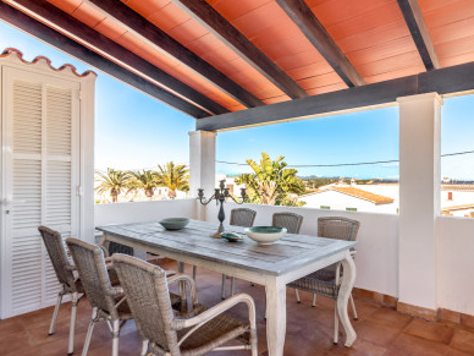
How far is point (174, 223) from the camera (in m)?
2.768
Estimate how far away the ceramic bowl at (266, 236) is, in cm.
216.7
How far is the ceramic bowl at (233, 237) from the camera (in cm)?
236.2
